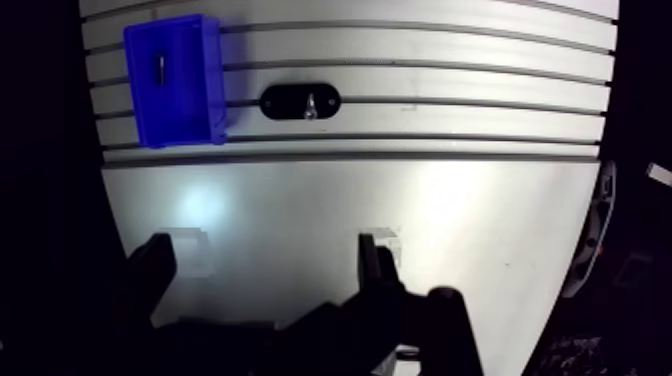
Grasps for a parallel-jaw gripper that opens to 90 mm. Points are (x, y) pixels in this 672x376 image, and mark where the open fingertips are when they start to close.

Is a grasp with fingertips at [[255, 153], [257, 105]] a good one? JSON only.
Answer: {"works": false, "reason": "slips"}

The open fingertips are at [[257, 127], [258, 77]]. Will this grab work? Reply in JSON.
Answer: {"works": false, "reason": "slips"}

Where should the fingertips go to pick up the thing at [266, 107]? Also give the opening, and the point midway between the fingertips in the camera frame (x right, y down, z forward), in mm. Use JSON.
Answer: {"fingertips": [[308, 129], [312, 77]], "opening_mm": 69, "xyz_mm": [-27, -119, 474]}

